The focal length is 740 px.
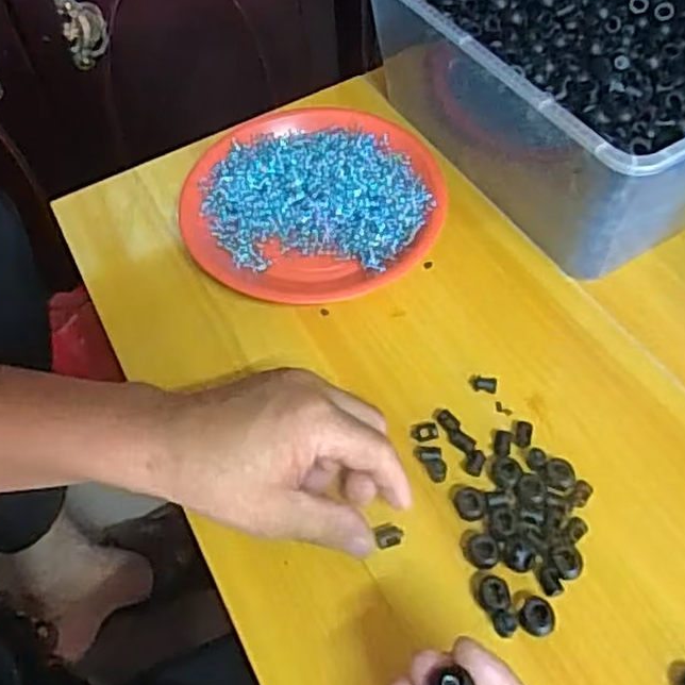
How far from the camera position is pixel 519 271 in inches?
20.98

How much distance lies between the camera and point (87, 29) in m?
0.68

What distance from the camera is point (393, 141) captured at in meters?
0.58

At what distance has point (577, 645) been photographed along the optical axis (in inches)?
16.18

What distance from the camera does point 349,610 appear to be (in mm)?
423

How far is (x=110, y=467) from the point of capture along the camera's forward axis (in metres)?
0.38

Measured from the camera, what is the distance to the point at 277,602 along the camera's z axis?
0.43 meters

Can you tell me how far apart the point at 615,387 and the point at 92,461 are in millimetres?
316

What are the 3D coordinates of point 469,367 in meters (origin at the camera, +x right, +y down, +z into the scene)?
(0.081, 0.010, 0.497)

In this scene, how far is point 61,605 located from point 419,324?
0.48m

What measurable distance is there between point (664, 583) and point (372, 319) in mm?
224

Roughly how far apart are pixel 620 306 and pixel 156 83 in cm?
50.8

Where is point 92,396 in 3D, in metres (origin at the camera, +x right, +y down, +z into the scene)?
(-0.132, 0.023, 0.392)

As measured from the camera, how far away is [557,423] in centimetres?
47.0

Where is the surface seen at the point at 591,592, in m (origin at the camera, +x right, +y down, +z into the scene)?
(0.127, 0.122, 0.420)

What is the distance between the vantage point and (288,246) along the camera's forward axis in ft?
1.79
